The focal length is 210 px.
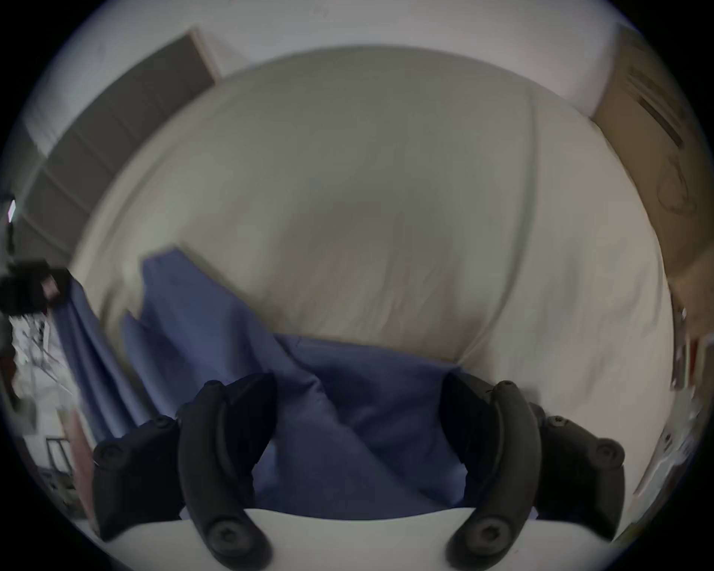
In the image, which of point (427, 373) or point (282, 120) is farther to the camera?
point (282, 120)

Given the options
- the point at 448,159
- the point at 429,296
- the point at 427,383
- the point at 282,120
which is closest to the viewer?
the point at 427,383

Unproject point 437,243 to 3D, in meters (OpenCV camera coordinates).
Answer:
(0.038, -0.020, 0.096)

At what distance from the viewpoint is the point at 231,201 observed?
120 mm

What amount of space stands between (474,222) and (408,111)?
0.394ft

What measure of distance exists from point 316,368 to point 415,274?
57mm

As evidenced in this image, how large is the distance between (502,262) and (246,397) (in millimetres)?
120

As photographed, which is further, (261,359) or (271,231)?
(271,231)

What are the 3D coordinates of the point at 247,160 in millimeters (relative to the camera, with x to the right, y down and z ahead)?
(-86, -98, 134)

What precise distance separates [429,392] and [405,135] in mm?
154

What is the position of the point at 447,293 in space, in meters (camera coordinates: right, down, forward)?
(0.040, 0.003, 0.088)

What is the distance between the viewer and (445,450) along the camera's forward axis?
0.188ft

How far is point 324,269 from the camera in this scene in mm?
97

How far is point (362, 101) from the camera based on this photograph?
14.6cm

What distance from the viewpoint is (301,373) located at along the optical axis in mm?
68

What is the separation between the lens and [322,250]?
100mm

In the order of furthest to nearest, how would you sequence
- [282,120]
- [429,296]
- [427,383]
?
[282,120]
[429,296]
[427,383]

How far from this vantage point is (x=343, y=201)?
0.109 metres

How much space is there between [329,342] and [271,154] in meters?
0.140

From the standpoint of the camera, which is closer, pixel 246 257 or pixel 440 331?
pixel 440 331

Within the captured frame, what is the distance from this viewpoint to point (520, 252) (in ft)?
0.294

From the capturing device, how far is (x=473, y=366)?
0.076 metres

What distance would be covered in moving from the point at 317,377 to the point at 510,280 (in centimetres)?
9.6
